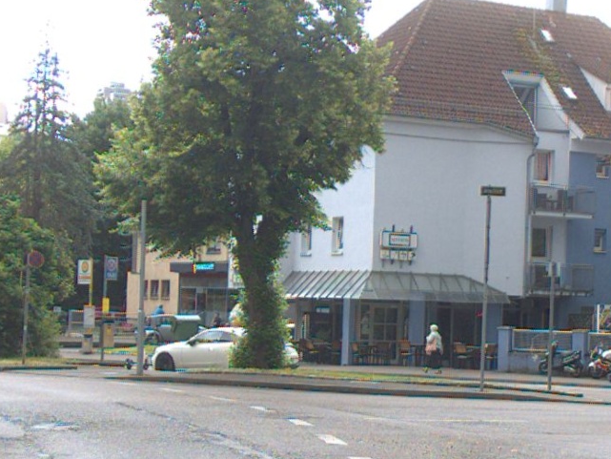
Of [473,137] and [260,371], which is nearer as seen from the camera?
[260,371]

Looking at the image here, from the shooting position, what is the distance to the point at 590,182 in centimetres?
6101

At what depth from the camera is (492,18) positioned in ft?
211

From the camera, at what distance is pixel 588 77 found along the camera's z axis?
63.3 meters

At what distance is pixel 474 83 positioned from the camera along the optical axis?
198 feet

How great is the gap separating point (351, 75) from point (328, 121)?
514cm

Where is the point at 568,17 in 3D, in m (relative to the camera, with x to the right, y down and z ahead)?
(11.42, -8.73, 66.83)

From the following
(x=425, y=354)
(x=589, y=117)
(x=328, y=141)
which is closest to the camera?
(x=328, y=141)

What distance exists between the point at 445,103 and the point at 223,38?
2582 cm

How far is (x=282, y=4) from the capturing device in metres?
34.3

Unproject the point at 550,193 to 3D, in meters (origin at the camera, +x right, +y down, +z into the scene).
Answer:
(9.62, -1.35, 60.20)

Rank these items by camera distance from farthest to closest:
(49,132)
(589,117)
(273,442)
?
(49,132), (589,117), (273,442)

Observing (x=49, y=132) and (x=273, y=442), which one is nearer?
(x=273, y=442)

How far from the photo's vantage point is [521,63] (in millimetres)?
62598

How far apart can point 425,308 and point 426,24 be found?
39.1 feet

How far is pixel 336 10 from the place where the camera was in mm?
36068

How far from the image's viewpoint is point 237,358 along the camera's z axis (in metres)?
38.7

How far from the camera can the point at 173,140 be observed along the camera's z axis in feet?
115

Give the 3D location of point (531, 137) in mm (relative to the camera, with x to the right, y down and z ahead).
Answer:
(8525, -3300, 58025)

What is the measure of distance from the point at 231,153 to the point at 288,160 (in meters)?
1.48

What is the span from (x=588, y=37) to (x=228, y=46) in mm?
35632

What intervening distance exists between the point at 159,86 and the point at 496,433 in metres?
16.8
